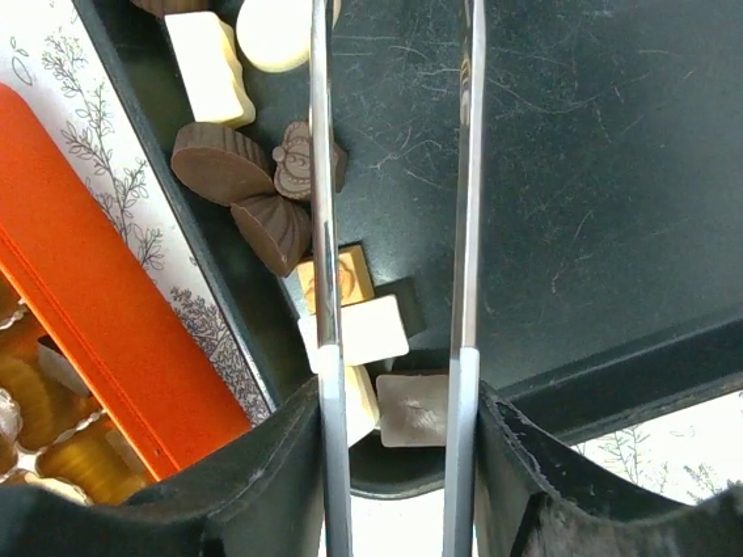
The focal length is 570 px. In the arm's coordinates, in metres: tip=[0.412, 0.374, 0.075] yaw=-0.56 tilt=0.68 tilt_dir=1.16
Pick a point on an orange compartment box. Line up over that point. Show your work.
Orange compartment box: pixel (9, 275)
Where the gripper would land: (421, 334)
Offset right in the image ≈ -0.117 m
Offset up in the image ≈ 0.028 m
Image right, in the arm's axes = (cos(yaw), sin(yaw)) = (cos(-0.56), sin(-0.56)) = (0.847, -0.531)
Image up, in the arm's axes = (-sin(yaw), cos(yaw)) = (0.531, 0.847)
Move = offset right × image right + offset up × image up = -0.117 × (0.847, -0.531) + 0.028 × (0.531, 0.847) = (-0.084, 0.086) m
New position = tip + move = (0.412, 0.374) + (-0.084, 0.086) = (0.328, 0.460) m
Distance to move = √((-0.084)² + 0.086²) = 0.120 m
Lined up before the move (within 0.02 m)? 0.120 ≥ 0.02, so no
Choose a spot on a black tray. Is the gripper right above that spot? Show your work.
Black tray: pixel (668, 104)
Where the gripper would land: (421, 334)
Offset right in the image ≈ 0.081 m
Offset up in the image ≈ 0.080 m
Image right, in the arm's axes = (cos(yaw), sin(yaw)) = (cos(-0.56), sin(-0.56)) = (0.847, -0.531)
Image up, in the arm's axes = (-sin(yaw), cos(yaw)) = (0.531, 0.847)
Move = offset right × image right + offset up × image up = 0.081 × (0.847, -0.531) + 0.080 × (0.531, 0.847) = (0.111, 0.025) m
New position = tip + move = (0.412, 0.374) + (0.111, 0.025) = (0.523, 0.399) m
Distance to move = √(0.111² + 0.025²) = 0.114 m
Lined up (within 0.02 m)? 0.114 ≥ 0.02, so no
